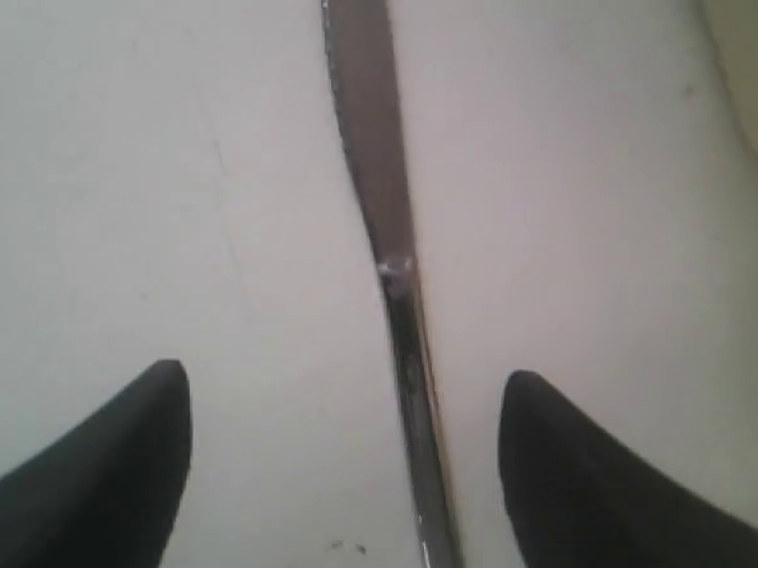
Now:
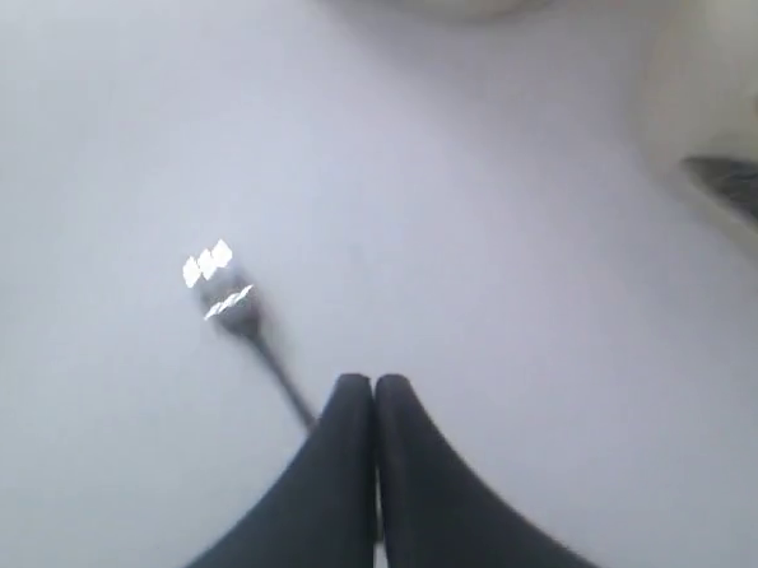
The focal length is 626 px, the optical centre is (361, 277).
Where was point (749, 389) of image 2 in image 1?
[621, 200]
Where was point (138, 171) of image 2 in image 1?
out of view
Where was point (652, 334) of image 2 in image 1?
[522, 85]
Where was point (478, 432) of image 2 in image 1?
[212, 157]
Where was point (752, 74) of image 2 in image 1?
out of view
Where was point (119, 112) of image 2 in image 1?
out of view
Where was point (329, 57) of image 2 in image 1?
out of view
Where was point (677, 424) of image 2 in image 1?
[509, 222]
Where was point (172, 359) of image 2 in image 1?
out of view
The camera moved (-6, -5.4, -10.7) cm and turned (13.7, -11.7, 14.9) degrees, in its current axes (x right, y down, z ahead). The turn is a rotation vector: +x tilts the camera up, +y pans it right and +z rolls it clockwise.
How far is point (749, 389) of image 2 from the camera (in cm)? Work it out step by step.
In image 1: (621, 200)
Lens distortion: small
With the camera's turn undone = (621, 200) rotated by (-13.7, 11.7, -14.9) degrees = (768, 260)
Disparity in y = 260 - 389 = -129 px
Pixels from centre = 260 - 277 = -17 px
Depth = (focal length * move down - pixels from centre * move ahead) / disparity = (626 * (-5.4) - (-17) * (-10.7)) / (-129) = (-3380.4 - 181.9) / (-129) = -3562.3 / (-129) = 27.6 cm
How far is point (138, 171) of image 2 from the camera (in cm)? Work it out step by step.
In image 1: out of view, so can't triangulate
Estimated depth ~ 32.9 cm
